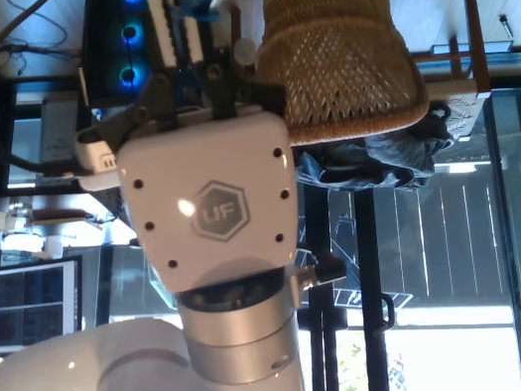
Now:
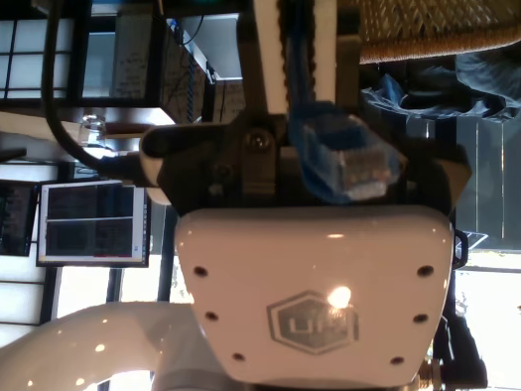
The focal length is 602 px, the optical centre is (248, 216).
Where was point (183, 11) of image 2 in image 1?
[108, 101]
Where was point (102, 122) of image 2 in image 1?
[29, 210]
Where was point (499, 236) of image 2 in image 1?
[425, 295]
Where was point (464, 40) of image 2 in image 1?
[368, 124]
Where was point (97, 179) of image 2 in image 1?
[24, 265]
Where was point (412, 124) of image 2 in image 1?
[332, 196]
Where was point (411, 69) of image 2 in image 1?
[325, 148]
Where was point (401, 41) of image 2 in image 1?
[312, 126]
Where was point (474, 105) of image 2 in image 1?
[386, 177]
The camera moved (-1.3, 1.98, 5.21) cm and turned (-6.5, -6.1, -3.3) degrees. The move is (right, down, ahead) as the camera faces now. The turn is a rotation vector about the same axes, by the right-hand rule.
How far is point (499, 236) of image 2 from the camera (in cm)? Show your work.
Match in image 1: (425, 295)
Lens distortion: small
Corrected for the turn = (425, 295) rotated by (6.5, 6.1, 3.3) degrees = (492, 240)
Disparity in x = 492 − 499 = -7 px, too small to triangulate
Estimated depth ≈ 280.8 cm
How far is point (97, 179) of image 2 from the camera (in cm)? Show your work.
Match in image 1: (24, 265)
Lens distortion: small
Corrected for the turn = (24, 265) rotated by (6.5, 6.1, 3.3) degrees = (94, 185)
Disparity in y = 185 − 179 = 6 px, too small to triangulate
Estimated depth ≈ 215.3 cm
